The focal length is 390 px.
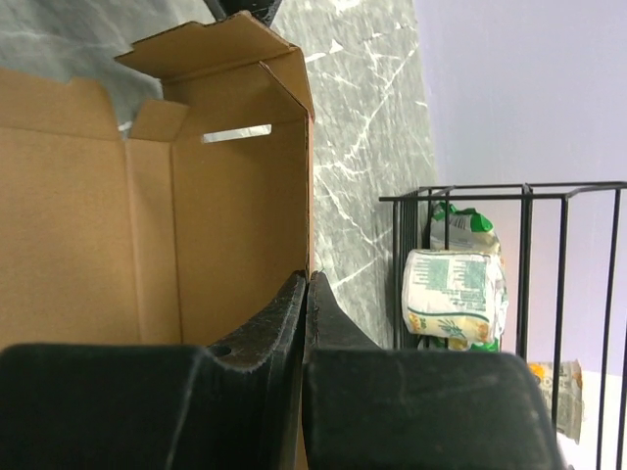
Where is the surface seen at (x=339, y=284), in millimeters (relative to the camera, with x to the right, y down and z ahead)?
(17, 47, 352)

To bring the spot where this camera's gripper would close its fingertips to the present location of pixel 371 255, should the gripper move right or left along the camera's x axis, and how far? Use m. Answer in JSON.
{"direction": "right", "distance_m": 0.060}

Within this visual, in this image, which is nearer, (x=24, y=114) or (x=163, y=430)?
(x=163, y=430)

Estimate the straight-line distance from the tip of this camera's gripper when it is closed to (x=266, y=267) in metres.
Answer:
0.022

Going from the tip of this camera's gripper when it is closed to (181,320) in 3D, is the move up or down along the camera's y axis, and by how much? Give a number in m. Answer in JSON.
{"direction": "down", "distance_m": 0.026}

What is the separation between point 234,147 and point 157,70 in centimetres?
5.0

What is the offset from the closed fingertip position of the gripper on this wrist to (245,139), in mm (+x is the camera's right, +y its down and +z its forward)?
(-27, -58, 15)

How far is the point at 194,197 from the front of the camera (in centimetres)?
18.2

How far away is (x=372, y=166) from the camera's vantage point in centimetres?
41.8

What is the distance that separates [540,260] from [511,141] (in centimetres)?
21.1

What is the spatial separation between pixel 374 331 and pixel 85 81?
13.98 inches

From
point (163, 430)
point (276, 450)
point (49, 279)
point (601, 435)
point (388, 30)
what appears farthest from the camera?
point (601, 435)

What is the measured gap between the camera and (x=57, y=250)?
14.3 cm

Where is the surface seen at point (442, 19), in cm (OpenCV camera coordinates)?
(17.6, -31.0, 55.4)

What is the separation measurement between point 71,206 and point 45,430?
0.465 ft

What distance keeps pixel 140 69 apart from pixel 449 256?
35.8 cm

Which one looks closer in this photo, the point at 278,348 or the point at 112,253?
the point at 278,348

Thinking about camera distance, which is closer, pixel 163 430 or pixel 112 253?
pixel 163 430

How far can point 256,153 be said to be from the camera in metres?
0.162

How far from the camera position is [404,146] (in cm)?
51.0

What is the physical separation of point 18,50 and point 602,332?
0.826 metres

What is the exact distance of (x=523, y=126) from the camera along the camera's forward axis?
1.889ft

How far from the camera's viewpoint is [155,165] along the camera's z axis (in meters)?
0.181

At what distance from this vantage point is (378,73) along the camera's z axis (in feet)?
1.426

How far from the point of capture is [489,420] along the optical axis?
0.099 feet

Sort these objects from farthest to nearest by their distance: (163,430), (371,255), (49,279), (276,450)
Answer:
(371,255) → (49,279) → (276,450) → (163,430)

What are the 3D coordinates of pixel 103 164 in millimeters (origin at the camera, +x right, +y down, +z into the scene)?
(-90, -29, 159)
